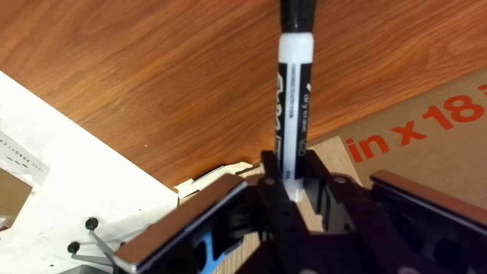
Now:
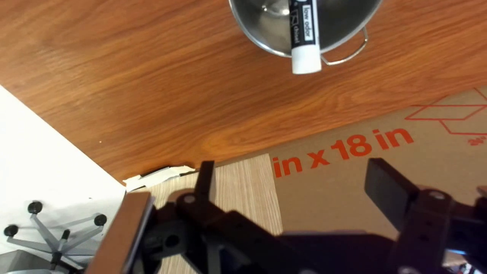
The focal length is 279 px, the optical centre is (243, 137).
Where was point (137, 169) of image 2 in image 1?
[188, 172]
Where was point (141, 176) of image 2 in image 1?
[194, 179]
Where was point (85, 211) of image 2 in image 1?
[137, 222]
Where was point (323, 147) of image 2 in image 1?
[411, 118]
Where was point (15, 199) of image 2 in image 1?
[72, 217]
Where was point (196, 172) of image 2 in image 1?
[254, 168]
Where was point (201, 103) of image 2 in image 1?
[255, 83]
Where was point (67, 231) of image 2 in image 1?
[123, 243]
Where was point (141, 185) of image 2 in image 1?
[194, 190]
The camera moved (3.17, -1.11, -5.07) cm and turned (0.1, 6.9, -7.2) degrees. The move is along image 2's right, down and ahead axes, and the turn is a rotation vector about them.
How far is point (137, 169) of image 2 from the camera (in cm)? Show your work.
Match in image 1: (188, 172)
Lens distortion: small
Corrected for the turn = (188, 172) rotated by (-0.1, -6.9, 7.2) degrees = (148, 164)
Disparity in x = 148 − 137 = 11 px
Pixels from centre = 148 − 243 = -95 px
Depth = (focal length × move right − pixels from centre × move ahead) / disparity = (279 × 3.17 − (-95) × (-5.07)) / 11 = (884.43 − 481.65) / 11 = 402.78 / 11 = 36.6 cm
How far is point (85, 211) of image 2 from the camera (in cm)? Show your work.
Match in image 1: (137, 222)
Lens distortion: small
Corrected for the turn = (137, 222) rotated by (-0.1, -6.9, 7.2) degrees = (86, 211)
Disparity in x = 86 − 85 = 1 px, too small to triangulate
Depth by eye ≈ 175.5 cm
